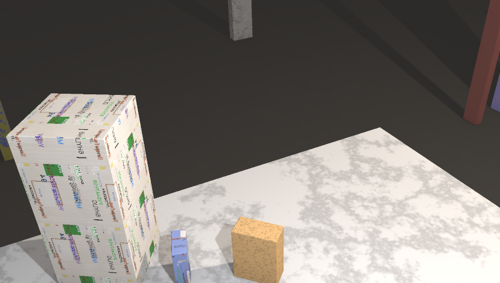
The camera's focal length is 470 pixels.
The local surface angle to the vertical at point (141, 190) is 0 degrees.
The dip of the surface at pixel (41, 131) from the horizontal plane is 0 degrees.
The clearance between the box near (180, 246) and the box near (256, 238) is 5.6 cm.
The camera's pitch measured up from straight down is 58 degrees.
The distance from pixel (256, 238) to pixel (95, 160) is 20.5 cm.
